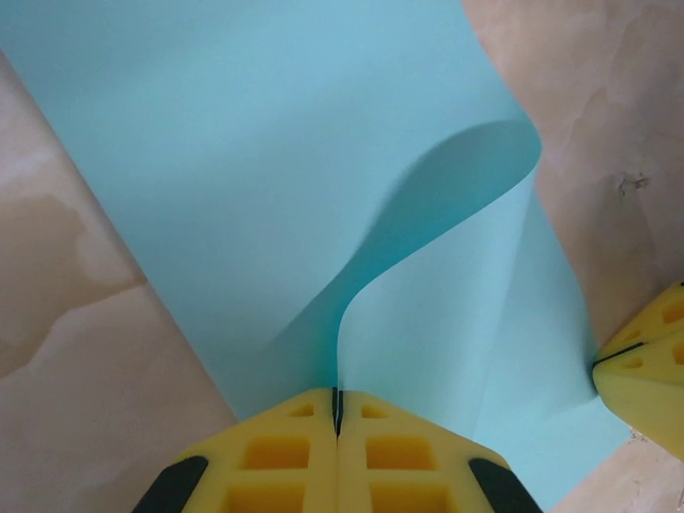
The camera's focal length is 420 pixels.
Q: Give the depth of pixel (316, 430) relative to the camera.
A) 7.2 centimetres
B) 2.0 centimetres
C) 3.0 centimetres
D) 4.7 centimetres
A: A
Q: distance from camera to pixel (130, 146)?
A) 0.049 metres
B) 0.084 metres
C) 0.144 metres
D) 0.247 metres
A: B
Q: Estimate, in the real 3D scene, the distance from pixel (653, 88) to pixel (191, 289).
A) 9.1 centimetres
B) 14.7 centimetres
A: B
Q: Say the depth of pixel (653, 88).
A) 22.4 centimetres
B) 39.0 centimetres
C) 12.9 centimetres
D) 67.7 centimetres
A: C
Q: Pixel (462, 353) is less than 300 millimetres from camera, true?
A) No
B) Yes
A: B
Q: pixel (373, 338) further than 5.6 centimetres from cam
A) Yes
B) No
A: A
